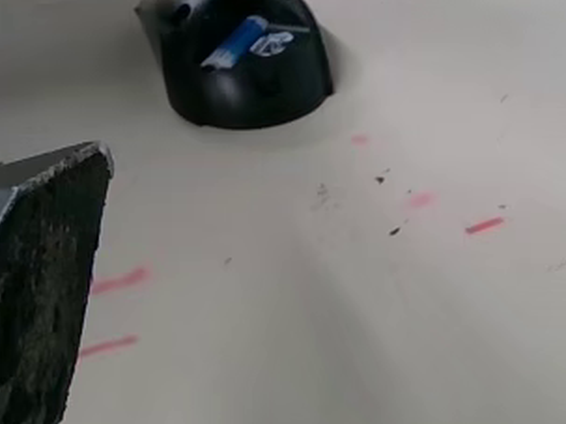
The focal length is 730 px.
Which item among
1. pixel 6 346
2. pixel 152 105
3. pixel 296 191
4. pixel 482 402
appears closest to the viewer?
pixel 6 346

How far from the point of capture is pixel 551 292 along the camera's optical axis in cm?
17.9

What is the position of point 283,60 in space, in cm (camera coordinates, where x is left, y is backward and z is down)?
(0.0, -24.1, -5.1)

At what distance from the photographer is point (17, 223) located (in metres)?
0.072

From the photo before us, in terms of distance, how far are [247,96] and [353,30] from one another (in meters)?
0.082

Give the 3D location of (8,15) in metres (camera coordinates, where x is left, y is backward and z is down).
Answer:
(0.125, -0.328, -0.089)

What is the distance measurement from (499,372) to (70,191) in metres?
0.109

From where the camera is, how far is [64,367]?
8.5cm

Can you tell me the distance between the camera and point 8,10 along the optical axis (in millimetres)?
331

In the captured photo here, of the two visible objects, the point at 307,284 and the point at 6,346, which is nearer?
the point at 6,346

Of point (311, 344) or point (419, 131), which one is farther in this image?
point (419, 131)

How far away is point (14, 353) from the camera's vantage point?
7.2 cm

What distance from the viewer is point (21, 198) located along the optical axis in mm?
73

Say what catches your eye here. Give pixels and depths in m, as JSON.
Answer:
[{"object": "battery", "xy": [238, 42], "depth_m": 0.244}]

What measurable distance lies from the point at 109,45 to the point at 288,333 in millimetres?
173

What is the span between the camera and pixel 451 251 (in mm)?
194

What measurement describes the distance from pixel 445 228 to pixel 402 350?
1.74 inches

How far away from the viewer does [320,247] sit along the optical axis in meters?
0.198
